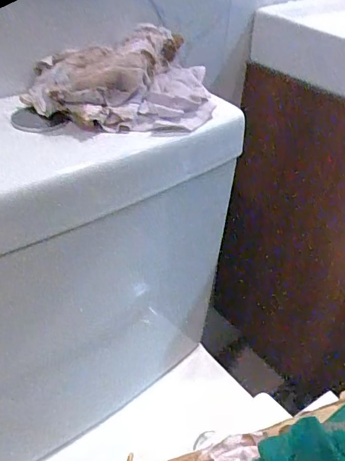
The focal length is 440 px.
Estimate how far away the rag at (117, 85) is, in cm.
40.9
